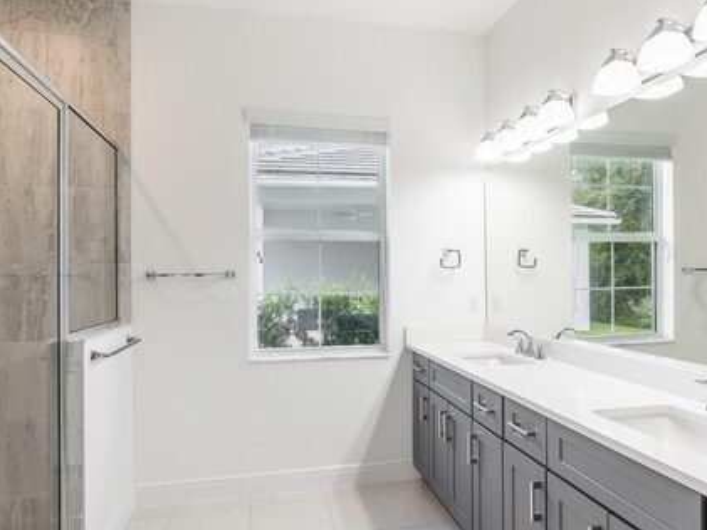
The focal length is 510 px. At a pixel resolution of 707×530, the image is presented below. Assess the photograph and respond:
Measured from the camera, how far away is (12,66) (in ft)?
5.69

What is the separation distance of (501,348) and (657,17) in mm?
1807

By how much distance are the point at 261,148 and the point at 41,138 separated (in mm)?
1238

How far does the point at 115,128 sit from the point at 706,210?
9.28 feet

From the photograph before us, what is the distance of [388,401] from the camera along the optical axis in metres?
3.14

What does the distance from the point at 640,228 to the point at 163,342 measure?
8.11ft

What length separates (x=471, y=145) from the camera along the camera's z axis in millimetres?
3274

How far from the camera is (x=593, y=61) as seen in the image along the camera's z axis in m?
2.29

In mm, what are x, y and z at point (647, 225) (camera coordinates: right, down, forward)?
(1184, -158, 2006)

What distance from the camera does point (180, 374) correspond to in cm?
292

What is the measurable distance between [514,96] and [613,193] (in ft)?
3.39

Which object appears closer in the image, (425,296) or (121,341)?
(121,341)

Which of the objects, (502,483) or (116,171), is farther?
(116,171)

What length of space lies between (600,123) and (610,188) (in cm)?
30

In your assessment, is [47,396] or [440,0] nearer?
[47,396]

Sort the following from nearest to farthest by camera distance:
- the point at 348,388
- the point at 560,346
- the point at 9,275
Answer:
the point at 9,275 < the point at 560,346 < the point at 348,388

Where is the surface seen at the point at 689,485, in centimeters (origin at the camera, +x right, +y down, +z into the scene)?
(72, 48, 106)

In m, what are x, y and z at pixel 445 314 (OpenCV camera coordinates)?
(0.59, 0.32, 3.21)

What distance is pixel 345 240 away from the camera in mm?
3179

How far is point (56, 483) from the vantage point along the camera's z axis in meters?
2.08

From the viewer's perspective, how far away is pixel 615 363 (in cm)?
210

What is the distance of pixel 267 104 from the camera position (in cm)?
304

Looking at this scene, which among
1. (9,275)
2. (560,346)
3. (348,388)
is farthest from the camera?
(348,388)
